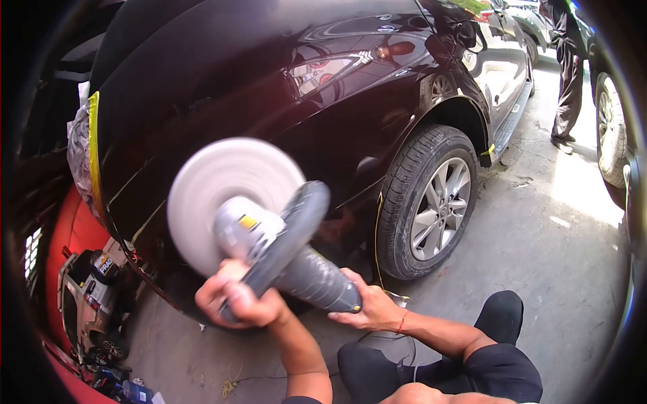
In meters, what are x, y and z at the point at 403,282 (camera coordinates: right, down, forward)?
(0.387, 0.395, 0.973)

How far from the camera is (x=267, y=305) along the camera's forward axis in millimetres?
186

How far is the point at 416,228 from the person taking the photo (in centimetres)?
67.3

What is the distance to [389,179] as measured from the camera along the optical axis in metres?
0.586

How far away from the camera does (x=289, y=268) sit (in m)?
0.247

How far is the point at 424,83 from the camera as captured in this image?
0.978m

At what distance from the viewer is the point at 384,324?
0.314 metres

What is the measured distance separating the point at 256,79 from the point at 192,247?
0.460 meters

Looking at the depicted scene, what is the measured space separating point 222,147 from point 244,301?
218 millimetres

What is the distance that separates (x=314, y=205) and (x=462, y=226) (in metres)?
0.945

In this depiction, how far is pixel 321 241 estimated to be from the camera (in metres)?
0.616

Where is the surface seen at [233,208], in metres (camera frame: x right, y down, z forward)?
(-0.118, 0.002, 0.239)

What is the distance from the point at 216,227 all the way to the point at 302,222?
0.121 m

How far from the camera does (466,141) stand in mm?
633

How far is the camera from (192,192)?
262 millimetres

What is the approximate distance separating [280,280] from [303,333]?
12.1 centimetres

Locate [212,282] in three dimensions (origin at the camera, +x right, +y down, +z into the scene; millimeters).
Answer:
(-112, 74, 169)
